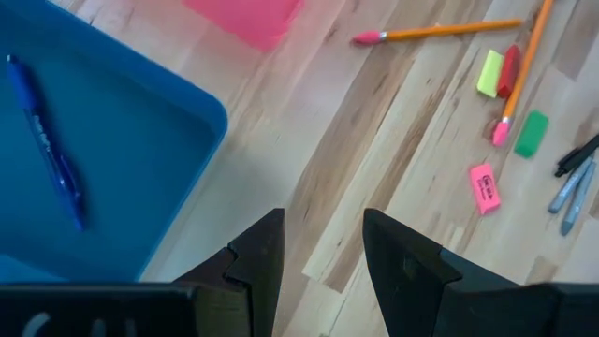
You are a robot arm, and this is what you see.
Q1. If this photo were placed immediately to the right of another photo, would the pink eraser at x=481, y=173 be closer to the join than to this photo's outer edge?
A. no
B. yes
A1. A

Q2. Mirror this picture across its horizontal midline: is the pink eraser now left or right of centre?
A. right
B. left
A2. A

